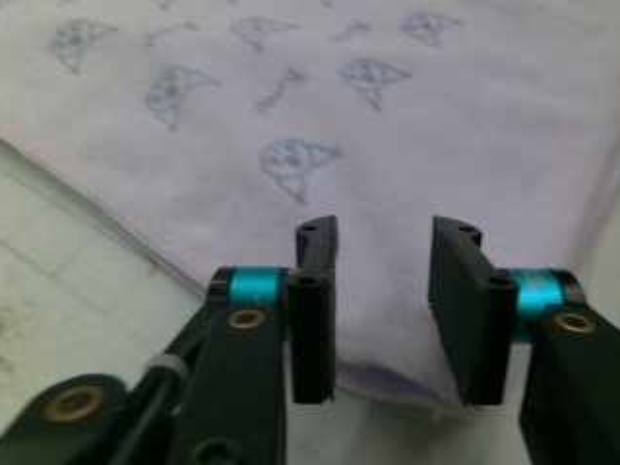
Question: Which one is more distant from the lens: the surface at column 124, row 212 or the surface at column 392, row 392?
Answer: The surface at column 124, row 212.

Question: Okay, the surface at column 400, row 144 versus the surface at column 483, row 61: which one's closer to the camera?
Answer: The surface at column 400, row 144.

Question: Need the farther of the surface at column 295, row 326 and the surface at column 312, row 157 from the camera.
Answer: The surface at column 312, row 157.

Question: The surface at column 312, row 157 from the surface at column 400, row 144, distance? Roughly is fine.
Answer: 4 cm.

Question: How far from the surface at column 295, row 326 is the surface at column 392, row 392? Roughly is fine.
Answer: 4 cm.

